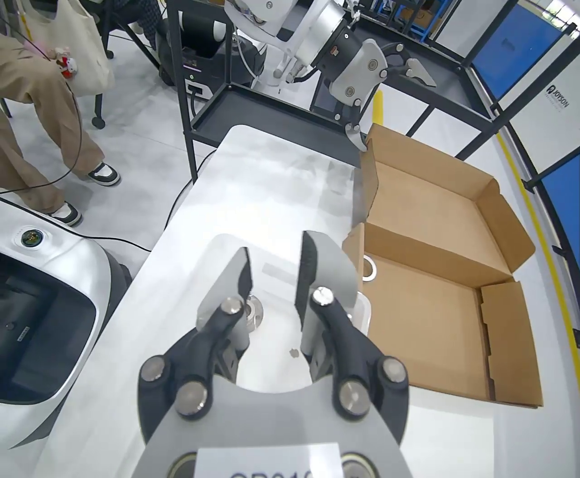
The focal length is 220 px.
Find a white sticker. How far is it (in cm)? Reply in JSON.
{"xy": [319, 460], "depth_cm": 4.7}
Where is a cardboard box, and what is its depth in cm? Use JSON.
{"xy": [446, 243], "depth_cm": 36.0}
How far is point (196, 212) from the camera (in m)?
0.356
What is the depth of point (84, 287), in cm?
53.0
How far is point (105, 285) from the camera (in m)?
0.584
